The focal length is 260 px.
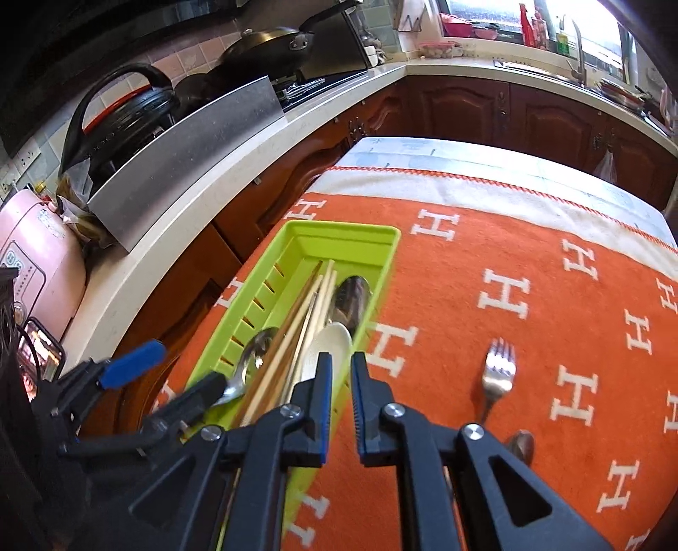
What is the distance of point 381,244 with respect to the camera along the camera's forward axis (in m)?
0.225

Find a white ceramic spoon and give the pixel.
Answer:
(333,343)

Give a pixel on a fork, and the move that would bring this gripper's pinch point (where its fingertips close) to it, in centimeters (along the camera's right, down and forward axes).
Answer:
(498, 377), offset (10.7, 2.1, 1.6)

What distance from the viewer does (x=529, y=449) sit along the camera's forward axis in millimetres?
117

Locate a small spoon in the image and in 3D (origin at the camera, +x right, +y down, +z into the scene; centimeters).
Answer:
(521, 444), at (12.2, 10.2, 11.9)

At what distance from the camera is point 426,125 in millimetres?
759

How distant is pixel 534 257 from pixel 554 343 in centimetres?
9.3

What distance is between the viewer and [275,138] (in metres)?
0.324

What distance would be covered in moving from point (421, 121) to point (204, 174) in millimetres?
801

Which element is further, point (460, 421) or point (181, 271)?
point (181, 271)

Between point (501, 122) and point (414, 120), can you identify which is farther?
point (414, 120)

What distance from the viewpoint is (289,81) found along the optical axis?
536 mm

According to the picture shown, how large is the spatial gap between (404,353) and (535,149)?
2.947 feet

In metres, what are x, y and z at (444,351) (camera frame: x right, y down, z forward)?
(0.081, 0.046, 0.186)

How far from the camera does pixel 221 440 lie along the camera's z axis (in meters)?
0.062

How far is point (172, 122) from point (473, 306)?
0.542 m

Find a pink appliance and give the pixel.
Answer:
(33,263)

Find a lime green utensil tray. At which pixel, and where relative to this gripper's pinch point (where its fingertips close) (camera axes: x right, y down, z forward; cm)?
(348, 237), offset (0.7, -8.8, 10.8)

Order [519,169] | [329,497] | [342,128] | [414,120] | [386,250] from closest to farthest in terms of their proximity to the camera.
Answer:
[329,497] < [386,250] < [519,169] < [342,128] < [414,120]

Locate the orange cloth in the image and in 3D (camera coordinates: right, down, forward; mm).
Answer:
(529, 296), at (169, 4, 187)

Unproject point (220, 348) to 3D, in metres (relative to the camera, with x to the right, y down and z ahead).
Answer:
(-0.101, 0.047, 0.198)

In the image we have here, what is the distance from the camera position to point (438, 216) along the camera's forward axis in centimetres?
27.0

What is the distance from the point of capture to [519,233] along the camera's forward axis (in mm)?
228
